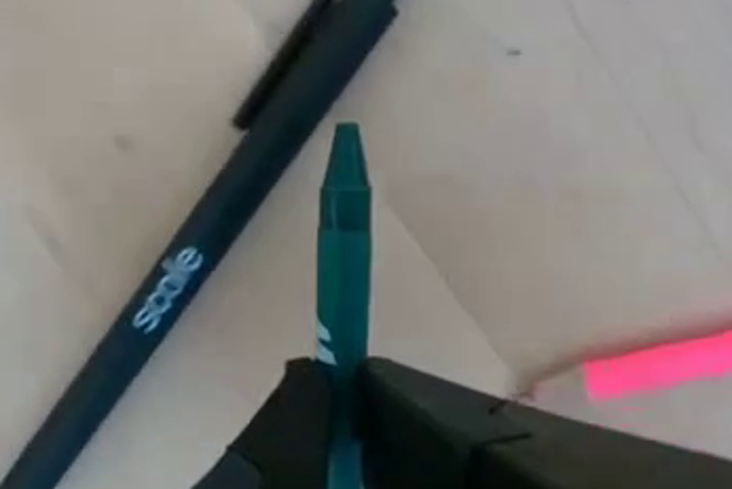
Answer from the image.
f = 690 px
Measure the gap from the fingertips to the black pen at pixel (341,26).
Looks like 66 mm.

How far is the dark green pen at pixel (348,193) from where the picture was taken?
Somewhere near 100 mm.

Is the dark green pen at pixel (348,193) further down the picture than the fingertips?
No.

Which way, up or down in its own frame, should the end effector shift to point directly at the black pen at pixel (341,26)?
It's up.

